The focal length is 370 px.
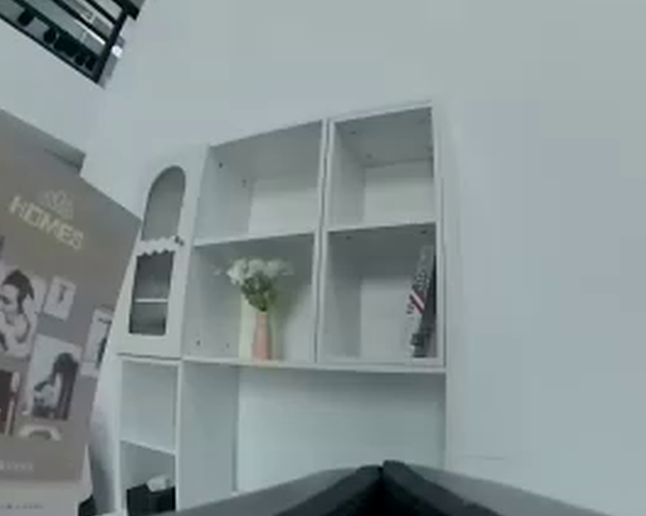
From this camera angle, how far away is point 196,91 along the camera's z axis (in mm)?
1640

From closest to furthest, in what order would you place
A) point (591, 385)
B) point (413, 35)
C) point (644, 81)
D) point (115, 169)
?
point (591, 385), point (644, 81), point (413, 35), point (115, 169)

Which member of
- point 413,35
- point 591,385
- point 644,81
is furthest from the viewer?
point 413,35

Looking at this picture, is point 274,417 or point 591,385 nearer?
point 591,385

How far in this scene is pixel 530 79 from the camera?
0.965 m

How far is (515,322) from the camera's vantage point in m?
0.820

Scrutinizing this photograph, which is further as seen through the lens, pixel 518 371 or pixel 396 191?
pixel 396 191

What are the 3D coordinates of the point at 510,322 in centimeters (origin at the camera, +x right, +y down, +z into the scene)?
(46.4, 15.8, 82.5)

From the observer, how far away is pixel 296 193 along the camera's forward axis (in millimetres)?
1208

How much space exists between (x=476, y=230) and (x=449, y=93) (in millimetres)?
470

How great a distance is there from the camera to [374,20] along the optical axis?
1299mm

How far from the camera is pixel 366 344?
0.974 m

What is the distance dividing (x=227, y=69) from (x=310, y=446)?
61.37 inches

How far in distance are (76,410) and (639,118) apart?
1.314 metres

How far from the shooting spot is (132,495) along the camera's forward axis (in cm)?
89.0

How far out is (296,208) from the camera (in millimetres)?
1193

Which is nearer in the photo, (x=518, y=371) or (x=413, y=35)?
(x=518, y=371)

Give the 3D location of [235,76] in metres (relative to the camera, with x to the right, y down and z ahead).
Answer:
(-0.394, -0.786, 1.543)

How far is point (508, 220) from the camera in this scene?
0.892m

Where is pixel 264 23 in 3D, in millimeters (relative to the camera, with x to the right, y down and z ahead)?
(-295, -1084, 1585)

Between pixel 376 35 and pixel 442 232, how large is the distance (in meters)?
0.959

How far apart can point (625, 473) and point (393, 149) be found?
3.430ft

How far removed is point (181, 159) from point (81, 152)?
1319 millimetres
